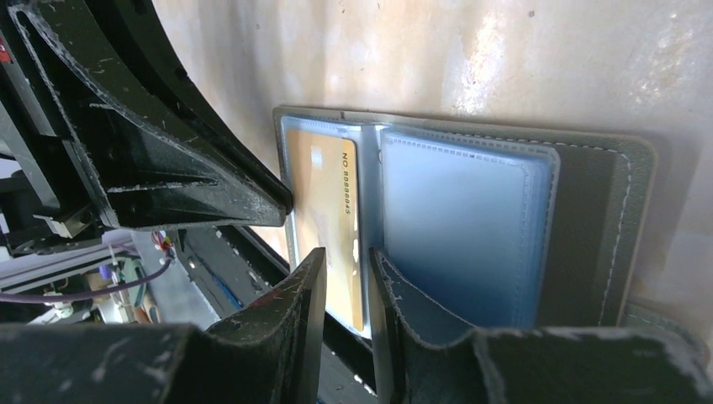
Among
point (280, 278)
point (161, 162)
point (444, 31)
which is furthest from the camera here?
point (280, 278)

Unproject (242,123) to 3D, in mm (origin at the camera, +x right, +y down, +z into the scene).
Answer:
(-71, -50, 224)

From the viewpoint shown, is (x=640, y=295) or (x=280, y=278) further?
(x=280, y=278)

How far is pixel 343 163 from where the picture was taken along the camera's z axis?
0.459ft

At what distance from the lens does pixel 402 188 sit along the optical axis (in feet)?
0.39

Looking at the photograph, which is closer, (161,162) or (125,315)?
(161,162)

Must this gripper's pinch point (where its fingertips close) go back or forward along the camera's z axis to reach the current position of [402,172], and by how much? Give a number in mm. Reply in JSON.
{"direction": "back", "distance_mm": 30}

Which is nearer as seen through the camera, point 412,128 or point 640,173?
point 640,173

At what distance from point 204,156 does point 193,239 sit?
0.26 m

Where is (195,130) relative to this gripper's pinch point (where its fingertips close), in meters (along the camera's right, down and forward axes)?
(-0.071, -0.055, 0.019)

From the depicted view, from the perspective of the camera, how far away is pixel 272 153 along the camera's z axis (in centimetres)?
20.6

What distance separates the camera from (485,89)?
0.333 ft

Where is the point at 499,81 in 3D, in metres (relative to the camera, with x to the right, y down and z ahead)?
(0.039, -0.033, 0.098)

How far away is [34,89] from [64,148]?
0.03 m

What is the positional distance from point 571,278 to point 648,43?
5.7 cm

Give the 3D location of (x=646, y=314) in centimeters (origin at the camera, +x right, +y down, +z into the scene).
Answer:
(7.0, 2.6, 8.6)

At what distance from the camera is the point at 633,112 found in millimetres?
78

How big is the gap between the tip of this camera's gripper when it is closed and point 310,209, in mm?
33

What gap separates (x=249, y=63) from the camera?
0.20 m

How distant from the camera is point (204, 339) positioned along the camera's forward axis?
3.8cm

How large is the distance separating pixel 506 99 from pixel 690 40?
0.04 meters

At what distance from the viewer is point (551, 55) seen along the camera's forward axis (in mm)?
87

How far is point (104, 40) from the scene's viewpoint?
0.458 ft

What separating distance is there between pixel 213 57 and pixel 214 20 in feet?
0.07

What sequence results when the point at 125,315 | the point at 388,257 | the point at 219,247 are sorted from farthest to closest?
the point at 125,315 → the point at 219,247 → the point at 388,257

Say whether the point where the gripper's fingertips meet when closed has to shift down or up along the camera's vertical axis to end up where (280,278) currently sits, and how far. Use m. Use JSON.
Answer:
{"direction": "down", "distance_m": 0.033}

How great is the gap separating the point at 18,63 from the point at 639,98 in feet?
0.62
